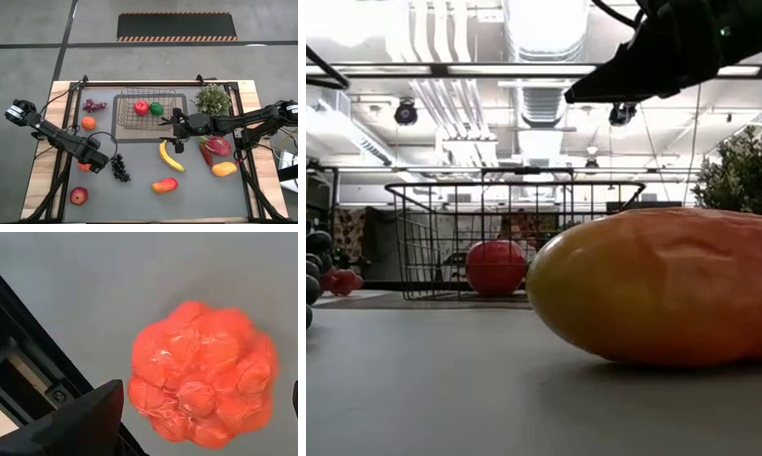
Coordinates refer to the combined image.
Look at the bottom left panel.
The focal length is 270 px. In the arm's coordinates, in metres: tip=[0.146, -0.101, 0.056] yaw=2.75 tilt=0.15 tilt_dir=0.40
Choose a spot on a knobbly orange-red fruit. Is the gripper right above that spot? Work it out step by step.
Knobbly orange-red fruit: pixel (203, 375)
Spot straight below the gripper: (210, 384)
Offset right in the image: about -0.003 m
Offset up in the image: about 0.003 m
Image right, in the arm's axes = (cos(yaw), sin(yaw)) = (cos(2.75), sin(2.75)) = (-0.924, 0.382)
Image up, in the arm's axes = (-sin(yaw), cos(yaw)) = (-0.382, -0.924)
Move = offset right * image right + offset up * image up = -0.003 * (-0.924, 0.382) + 0.003 * (-0.382, -0.924) = (0.002, -0.004) m
Goal = tip + move = (0.146, -0.101) + (0.002, -0.004) = (0.148, -0.105) m
Distance to move = sqrt(0.002^2 + (-0.004)^2) = 0.004 m
Lined up (within 0.02 m)? 0.004 < 0.02, so yes
